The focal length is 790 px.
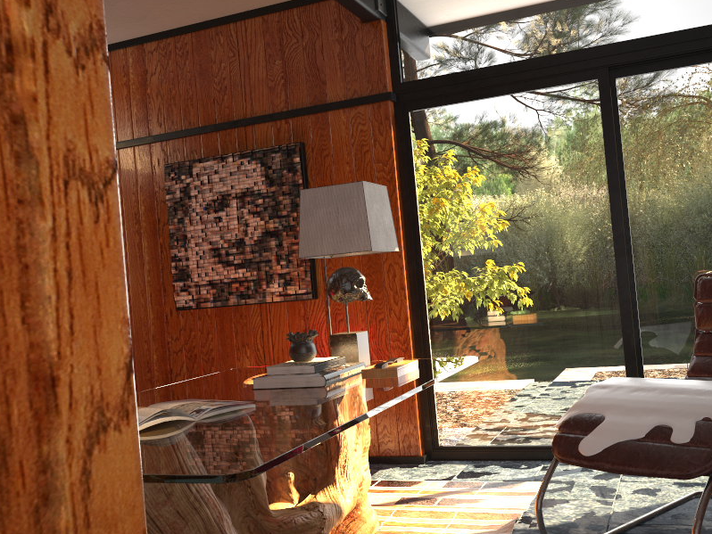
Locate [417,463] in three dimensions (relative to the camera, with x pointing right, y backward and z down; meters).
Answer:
(0.32, -4.15, 1.03)

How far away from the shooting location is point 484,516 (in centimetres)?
313

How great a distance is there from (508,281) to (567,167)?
65 centimetres

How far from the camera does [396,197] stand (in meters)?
4.20

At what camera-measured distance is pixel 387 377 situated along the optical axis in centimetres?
275

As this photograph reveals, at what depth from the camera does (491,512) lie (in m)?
3.16

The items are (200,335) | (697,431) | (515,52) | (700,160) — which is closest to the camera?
(697,431)

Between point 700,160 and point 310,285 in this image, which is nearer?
point 700,160

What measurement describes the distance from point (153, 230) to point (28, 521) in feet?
15.0

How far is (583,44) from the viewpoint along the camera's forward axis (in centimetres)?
390

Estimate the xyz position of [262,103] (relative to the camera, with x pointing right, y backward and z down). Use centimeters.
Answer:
(-53, -450, -93)

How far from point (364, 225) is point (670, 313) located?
1.71 meters

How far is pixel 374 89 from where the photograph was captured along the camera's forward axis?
4.24 meters

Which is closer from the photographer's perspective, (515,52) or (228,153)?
(515,52)

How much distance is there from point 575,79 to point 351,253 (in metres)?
1.50

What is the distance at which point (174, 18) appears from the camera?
14.8ft

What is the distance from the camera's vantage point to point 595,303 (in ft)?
12.8

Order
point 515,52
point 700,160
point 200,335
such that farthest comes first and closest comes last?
point 200,335, point 515,52, point 700,160

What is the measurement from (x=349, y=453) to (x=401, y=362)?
386 millimetres

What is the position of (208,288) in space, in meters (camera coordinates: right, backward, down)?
(-0.85, -4.57, 0.12)

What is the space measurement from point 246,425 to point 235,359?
2608 mm

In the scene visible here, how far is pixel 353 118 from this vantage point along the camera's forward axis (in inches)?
169

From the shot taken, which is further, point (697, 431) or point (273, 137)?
point (273, 137)
